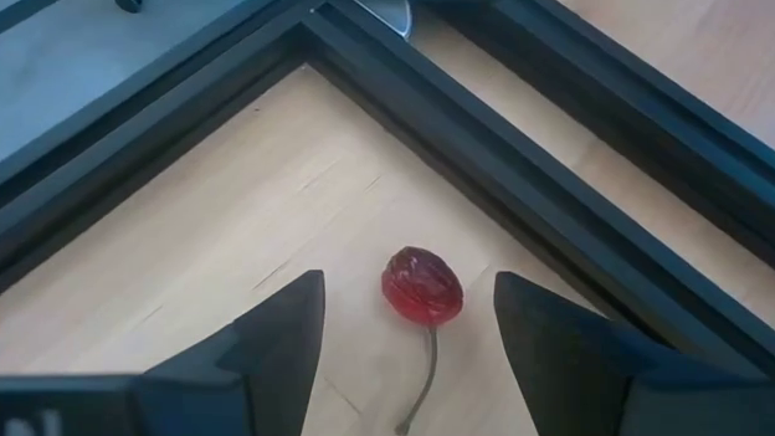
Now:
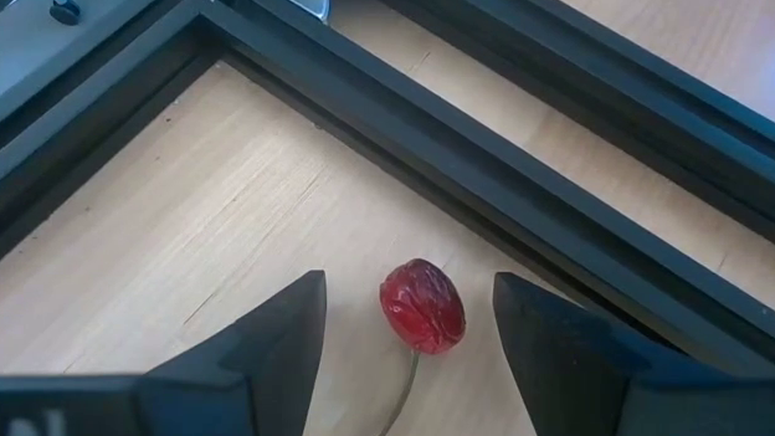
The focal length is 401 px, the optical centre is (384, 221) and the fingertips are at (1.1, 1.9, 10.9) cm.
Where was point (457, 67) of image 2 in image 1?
[518, 93]
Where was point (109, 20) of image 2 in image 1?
[223, 21]
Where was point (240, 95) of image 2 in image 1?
[321, 94]
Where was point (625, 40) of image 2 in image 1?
[657, 72]
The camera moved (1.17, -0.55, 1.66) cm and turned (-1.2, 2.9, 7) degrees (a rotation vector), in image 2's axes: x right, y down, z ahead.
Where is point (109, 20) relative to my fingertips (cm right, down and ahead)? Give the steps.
Same point in image 1: (223, 21)
Lens distortion: small
With the camera's turn undone = (223, 21) rotated by (1.2, -2.9, -7) degrees = (172, 29)
Disparity in x = 172 − 109 = 63 px
Pixels from centre = 172 − 384 = -212 px
Depth = (focal length × move right − pixels from centre × move ahead) ÷ disparity = (401 × 1.17 − (-212) × 1.66) ÷ 63 = (469.17 − (-351.92)) ÷ 63 = 821.09 ÷ 63 = 13.0 cm
Right of the camera = (x − centre x) × depth ÷ focal length = (109 − 384) × 13.0 ÷ 401 = -8.9 cm
Down from the camera = (y − centre y) × depth ÷ focal length = (20 − 221) × 13.0 ÷ 401 = -6.5 cm
From the fingertips = (right, down, depth) − fingertips = (-8.9, -6.5, 13.0) − (1.1, 1.9, 10.9) = (-10.0, -8.4, 2.1) cm
Between the fingers? no
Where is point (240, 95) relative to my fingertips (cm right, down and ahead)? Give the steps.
Same point in image 1: (321, 94)
Lens distortion: small
With the camera's turn undone = (321, 94) rotated by (1.2, -2.9, -7) degrees = (284, 93)
Disparity in x = 284 − 240 = 44 px
Pixels from centre = 284 − 384 = -100 px
Depth = (focal length × move right − pixels from centre × move ahead) ÷ disparity = (401 × 1.17 − (-100) × 1.66) ÷ 44 = (469.17 − (-166)) ÷ 44 = 635.17 ÷ 44 = 14.4 cm
Right of the camera = (x − centre x) × depth ÷ focal length = (240 − 384) × 14.4 ÷ 401 = -5.2 cm
Down from the camera = (y − centre y) × depth ÷ focal length = (95 − 221) × 14.4 ÷ 401 = -4.5 cm
From the fingertips = (right, down, depth) − fingertips = (-5.2, -4.5, 14.4) − (1.1, 1.9, 10.9) = (-6.3, -6.4, 3.5) cm
Between the fingers? no
